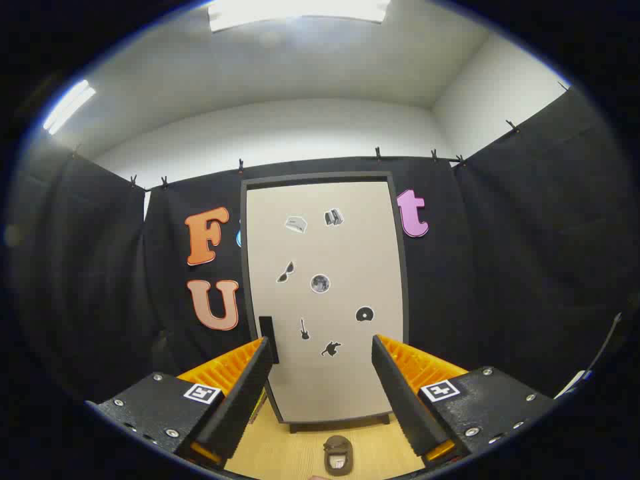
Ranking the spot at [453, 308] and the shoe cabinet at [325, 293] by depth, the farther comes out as the spot at [453, 308].
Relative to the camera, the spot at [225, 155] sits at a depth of 1507 mm.
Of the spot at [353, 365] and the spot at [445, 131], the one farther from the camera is the spot at [445, 131].
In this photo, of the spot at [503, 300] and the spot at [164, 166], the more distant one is the spot at [164, 166].
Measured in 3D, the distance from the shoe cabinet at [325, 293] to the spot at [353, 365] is 218 mm.
